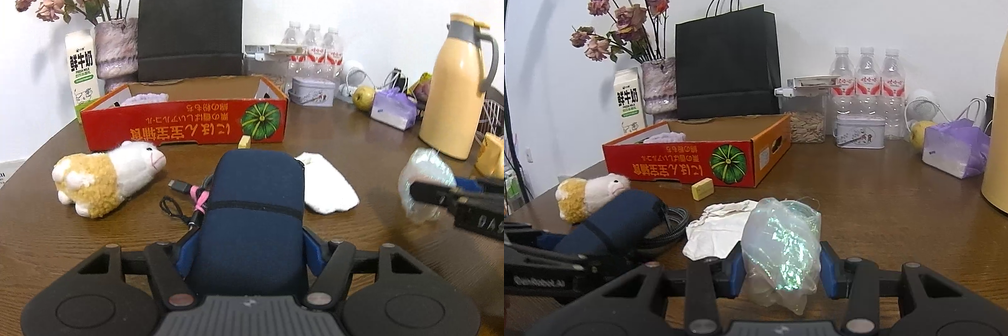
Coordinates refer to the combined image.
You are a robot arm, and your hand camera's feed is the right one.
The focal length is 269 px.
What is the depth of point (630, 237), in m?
0.199
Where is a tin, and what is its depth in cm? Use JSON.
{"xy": [860, 135], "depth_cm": 53.9}
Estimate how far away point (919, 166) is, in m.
0.430
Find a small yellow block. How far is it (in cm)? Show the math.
Pixel: (702, 188)
Edges: (691, 194), (713, 184)
Apparent size = √((713 - 691)² + (194 - 184)²) = 24 px
Real size ≈ 3.4 cm
Distance from the camera = focal length · real size / apparent size = 269 · 3.4 / 24 = 38.1 cm
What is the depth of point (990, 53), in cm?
48.9
